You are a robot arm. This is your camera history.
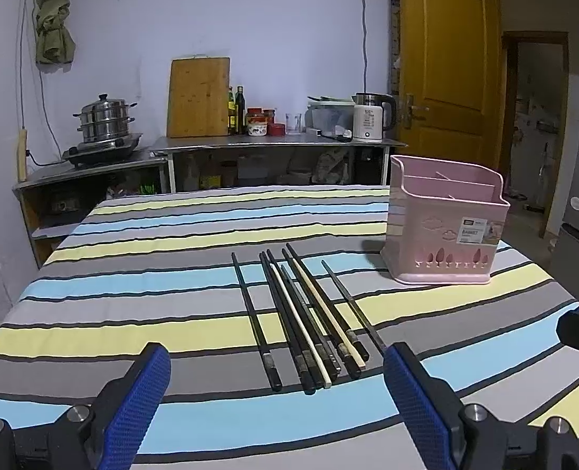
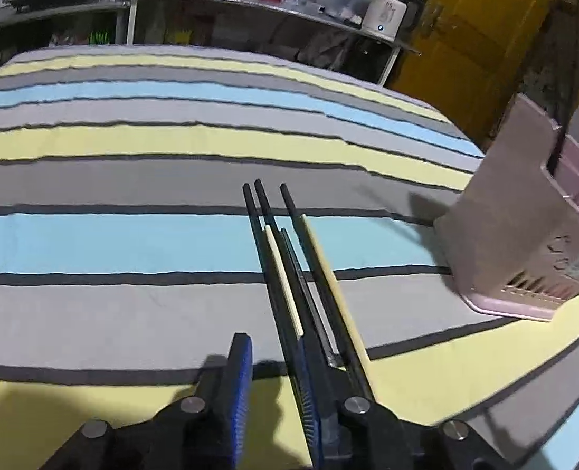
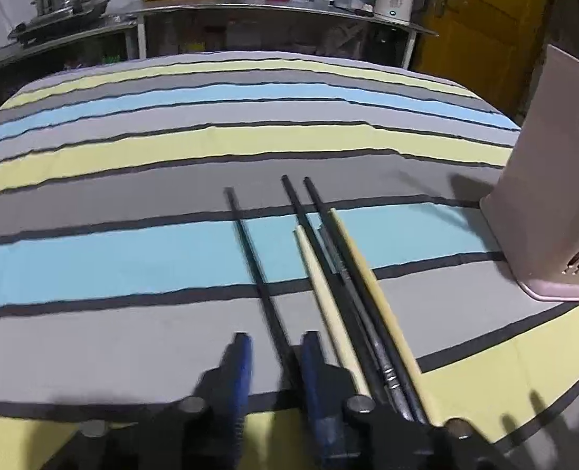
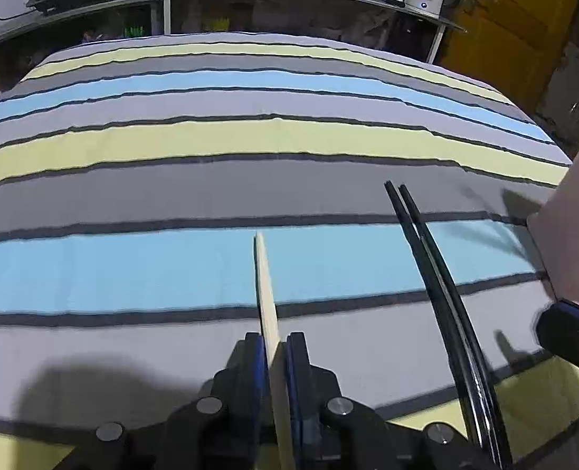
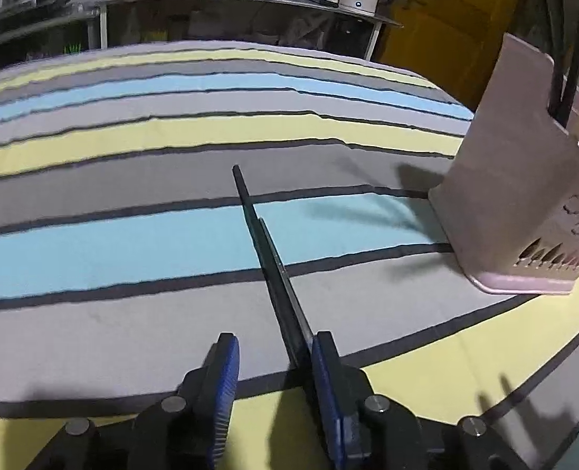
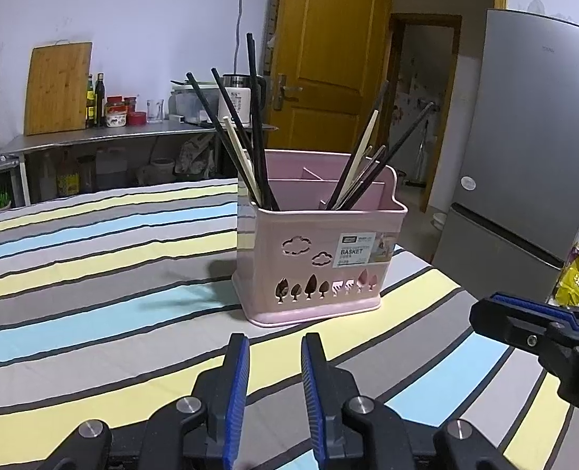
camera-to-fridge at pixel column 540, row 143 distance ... 2.5 feet
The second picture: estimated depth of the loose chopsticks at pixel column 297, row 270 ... 0.6 feet
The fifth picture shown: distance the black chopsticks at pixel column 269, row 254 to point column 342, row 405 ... 0.3 feet
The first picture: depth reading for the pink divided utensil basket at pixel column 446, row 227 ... 1.1 feet
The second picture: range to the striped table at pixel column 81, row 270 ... 0.5 feet
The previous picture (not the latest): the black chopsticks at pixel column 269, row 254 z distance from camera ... 0.5 feet
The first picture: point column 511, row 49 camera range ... 7.9 feet
